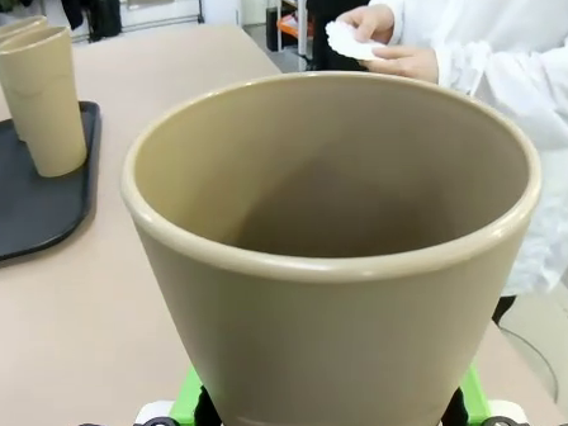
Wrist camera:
Q1. From the camera's point of view, is the spot at (348,61) more than 100 cm away?
A1. Yes.

Q2. Find the real distance, not the image one, between the spot at (212,235) and the spot at (84,47). Report lengths in centimeters. Leave out the unit.
A2. 100.1

Q3. distance the spot at (166,387) and the spot at (348,61)
Report lengths in centimeters. Leave out the unit.
A3. 232.3

